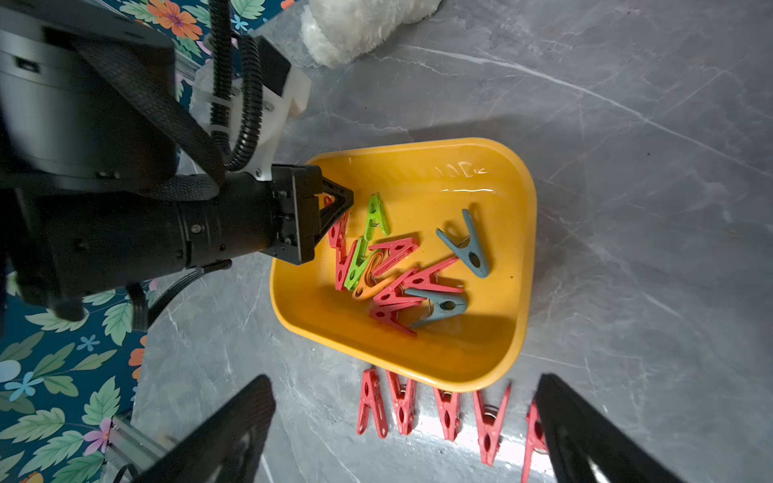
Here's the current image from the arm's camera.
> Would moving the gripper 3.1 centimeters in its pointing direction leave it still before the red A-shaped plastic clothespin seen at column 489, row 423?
yes
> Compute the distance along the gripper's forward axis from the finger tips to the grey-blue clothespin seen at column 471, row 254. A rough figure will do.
around 14 centimeters
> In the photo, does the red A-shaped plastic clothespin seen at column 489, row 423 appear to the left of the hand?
no
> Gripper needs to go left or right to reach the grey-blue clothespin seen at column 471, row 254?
right
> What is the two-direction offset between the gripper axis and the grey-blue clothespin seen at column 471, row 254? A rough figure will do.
6 centimeters to the right; 3 centimeters down
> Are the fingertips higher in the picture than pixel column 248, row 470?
yes
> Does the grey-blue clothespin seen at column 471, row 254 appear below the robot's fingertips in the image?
no
